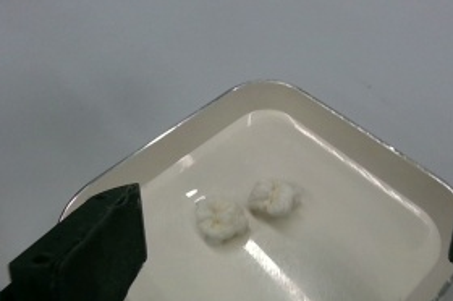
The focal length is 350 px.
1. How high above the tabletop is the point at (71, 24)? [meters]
0.00 metres
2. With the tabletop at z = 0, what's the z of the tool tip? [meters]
0.06 metres
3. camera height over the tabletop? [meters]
0.16 metres
